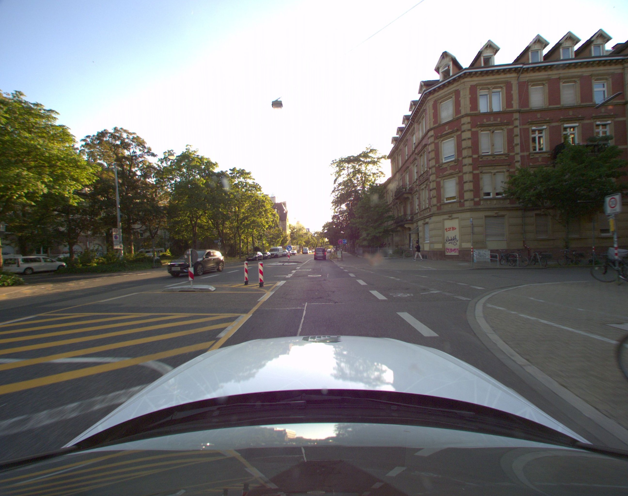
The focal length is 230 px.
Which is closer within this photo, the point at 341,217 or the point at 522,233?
the point at 522,233

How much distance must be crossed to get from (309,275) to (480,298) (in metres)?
8.64

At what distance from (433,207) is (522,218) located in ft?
21.9

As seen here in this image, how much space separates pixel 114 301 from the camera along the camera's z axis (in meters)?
7.33

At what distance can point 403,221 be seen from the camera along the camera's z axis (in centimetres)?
2850

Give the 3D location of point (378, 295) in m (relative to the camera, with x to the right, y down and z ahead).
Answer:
(1.91, 1.54, 7.44)

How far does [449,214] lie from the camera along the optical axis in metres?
20.7

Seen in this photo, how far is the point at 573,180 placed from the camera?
13667mm

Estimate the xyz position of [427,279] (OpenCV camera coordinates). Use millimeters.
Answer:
(4919, 1470, 10587)

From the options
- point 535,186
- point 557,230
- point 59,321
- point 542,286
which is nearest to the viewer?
point 59,321

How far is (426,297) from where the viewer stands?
23.3ft

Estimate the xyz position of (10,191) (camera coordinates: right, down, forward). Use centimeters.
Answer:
(-1833, -321, 1398)

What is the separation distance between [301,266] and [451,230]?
13.8 metres

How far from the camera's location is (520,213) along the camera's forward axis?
1917 centimetres

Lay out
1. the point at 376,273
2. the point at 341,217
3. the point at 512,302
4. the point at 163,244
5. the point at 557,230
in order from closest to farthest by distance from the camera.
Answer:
the point at 512,302 → the point at 376,273 → the point at 557,230 → the point at 341,217 → the point at 163,244

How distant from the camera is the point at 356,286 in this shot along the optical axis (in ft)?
30.5

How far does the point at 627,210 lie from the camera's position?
1862 cm

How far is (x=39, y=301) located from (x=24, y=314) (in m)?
3.06

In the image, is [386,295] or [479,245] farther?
[479,245]

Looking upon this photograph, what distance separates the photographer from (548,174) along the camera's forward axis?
14.1 meters

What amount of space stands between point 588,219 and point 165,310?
2886 centimetres

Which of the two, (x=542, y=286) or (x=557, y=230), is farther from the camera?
(x=557, y=230)

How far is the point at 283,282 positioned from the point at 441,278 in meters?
7.37
